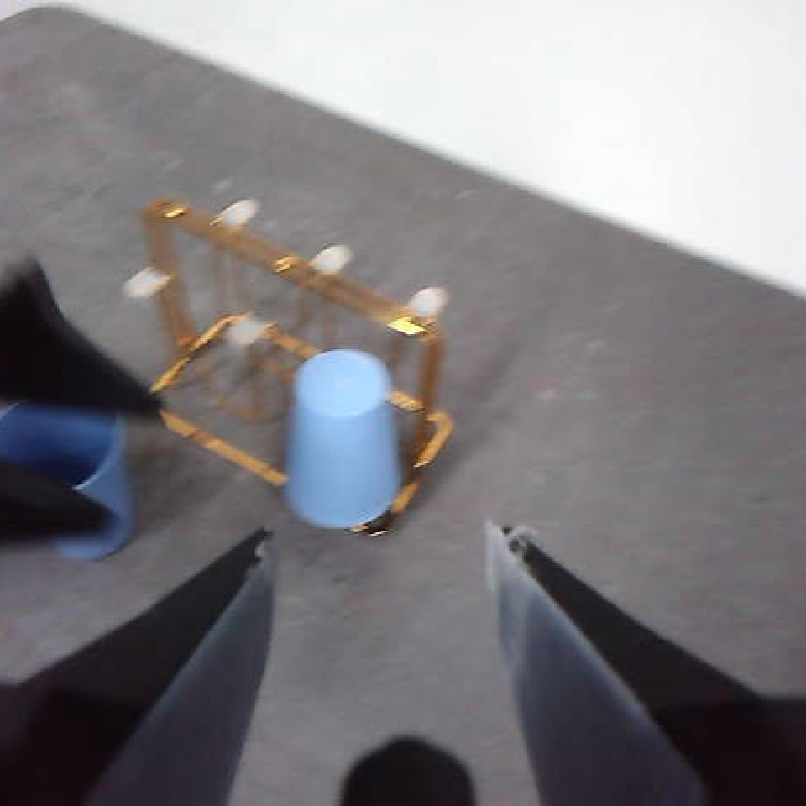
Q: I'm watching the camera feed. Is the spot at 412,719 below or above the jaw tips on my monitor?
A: below
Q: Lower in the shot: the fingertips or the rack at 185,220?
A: the fingertips
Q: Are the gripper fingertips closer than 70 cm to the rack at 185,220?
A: yes
